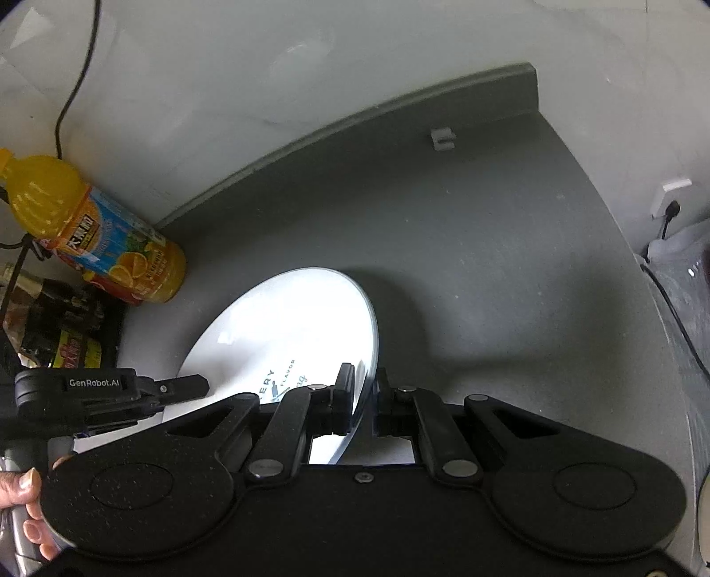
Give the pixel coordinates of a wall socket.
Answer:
(671, 195)

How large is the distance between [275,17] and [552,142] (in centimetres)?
25.5

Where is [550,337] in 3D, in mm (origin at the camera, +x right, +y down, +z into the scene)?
(116, 28, 181)

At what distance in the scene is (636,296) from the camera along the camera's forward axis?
16.3 cm

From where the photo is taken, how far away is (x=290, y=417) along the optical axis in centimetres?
7.8

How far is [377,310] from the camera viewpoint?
0.24 meters

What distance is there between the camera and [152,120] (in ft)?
0.78

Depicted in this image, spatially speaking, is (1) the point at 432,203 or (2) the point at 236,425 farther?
(1) the point at 432,203

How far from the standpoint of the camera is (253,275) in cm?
30.9

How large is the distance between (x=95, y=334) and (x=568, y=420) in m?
0.55

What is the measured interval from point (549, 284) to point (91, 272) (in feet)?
1.60

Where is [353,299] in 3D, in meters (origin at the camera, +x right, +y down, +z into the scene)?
(-0.005, 0.003, 0.161)

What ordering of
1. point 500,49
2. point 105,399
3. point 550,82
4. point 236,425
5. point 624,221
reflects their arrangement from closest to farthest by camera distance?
1. point 236,425
2. point 105,399
3. point 500,49
4. point 550,82
5. point 624,221

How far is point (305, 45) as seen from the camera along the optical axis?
20.8 cm

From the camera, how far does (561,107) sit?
26.4cm

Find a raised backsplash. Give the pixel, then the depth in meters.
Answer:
[355, 116], 0.274 meters

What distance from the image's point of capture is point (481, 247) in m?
0.23

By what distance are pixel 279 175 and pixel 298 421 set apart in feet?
0.95

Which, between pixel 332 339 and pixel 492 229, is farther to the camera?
pixel 492 229
